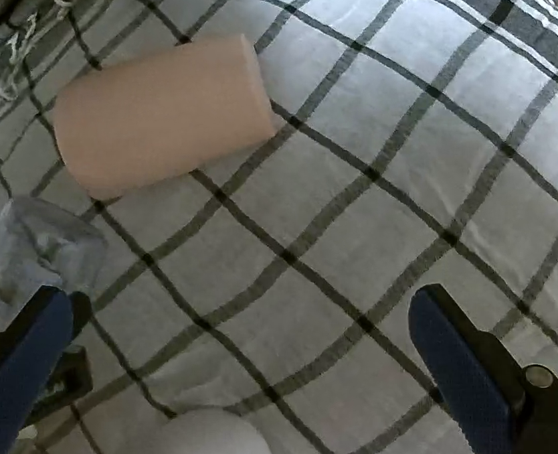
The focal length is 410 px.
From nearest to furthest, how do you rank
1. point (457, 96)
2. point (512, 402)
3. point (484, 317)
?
point (512, 402)
point (484, 317)
point (457, 96)

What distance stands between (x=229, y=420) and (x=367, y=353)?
0.076 m

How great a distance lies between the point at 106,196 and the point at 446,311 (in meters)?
0.184

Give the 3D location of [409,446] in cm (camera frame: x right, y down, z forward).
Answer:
(6.6, 10.9, 17.6)

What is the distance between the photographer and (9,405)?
0.224 ft

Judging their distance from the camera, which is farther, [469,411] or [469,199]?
[469,199]

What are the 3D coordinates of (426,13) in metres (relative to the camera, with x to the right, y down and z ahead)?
(0.092, -0.124, 0.212)

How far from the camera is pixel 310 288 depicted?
205mm

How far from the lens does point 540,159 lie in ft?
0.598

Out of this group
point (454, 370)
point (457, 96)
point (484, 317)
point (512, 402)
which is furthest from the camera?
point (457, 96)

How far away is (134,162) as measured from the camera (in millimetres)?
194

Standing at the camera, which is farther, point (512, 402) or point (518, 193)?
point (518, 193)

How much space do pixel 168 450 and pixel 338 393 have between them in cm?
8.5

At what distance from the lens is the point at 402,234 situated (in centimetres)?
19.8

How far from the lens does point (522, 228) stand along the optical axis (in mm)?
180

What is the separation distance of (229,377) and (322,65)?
181 millimetres

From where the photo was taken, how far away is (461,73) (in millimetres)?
201

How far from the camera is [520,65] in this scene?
192 millimetres

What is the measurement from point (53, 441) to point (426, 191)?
0.280 metres

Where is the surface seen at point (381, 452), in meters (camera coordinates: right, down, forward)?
(0.053, 0.113, 0.179)

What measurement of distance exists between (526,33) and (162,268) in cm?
25.6

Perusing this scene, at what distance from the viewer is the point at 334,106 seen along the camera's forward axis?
0.219m

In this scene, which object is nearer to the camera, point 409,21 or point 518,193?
point 518,193
